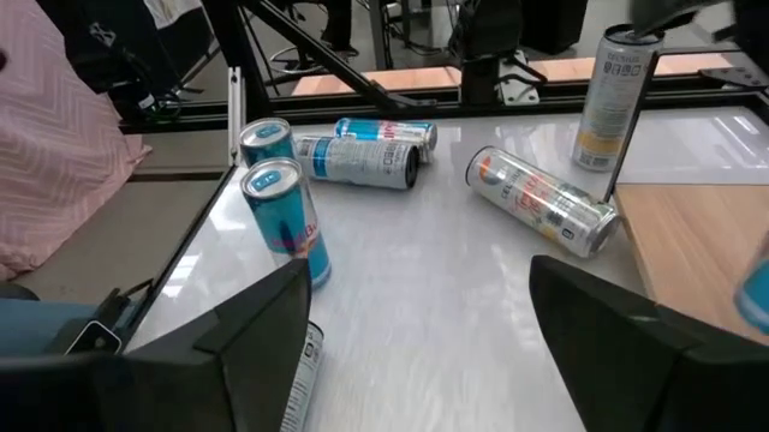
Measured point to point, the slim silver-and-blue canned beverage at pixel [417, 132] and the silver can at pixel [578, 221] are 220 millimetres apart.
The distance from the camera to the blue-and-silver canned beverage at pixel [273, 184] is 318 millimetres.
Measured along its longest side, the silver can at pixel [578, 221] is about 157 millimetres.
